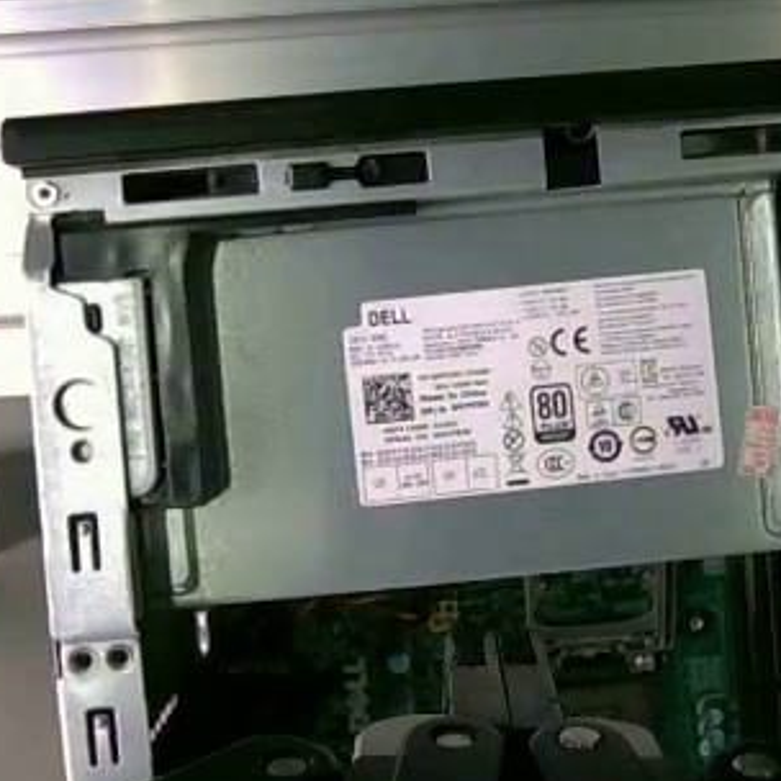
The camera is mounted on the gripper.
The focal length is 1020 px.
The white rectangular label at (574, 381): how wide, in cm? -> Just about 4.2cm.
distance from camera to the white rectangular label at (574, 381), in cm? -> It's 21.5cm away.
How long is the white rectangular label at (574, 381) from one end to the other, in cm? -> Roughly 7.6cm at its longest.
